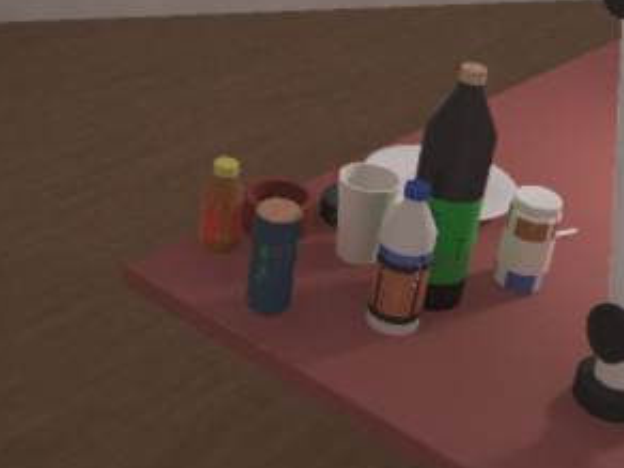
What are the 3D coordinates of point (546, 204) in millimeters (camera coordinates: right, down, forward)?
(297, -37, 1297)

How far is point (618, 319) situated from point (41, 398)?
1516mm

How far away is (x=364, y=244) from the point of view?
1.349 m

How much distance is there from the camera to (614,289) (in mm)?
1107

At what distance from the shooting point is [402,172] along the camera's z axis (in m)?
1.605

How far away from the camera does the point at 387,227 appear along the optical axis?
46.90 inches

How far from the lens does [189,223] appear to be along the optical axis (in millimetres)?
2975

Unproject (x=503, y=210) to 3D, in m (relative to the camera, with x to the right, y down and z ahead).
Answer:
(0.280, -0.033, 1.501)

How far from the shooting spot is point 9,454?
215.4 centimetres

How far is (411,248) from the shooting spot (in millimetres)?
1182

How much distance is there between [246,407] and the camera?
233.8cm

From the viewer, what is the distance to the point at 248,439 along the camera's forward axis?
225.2 centimetres

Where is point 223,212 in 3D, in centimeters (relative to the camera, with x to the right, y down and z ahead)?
(-10.9, -2.8, 132.1)
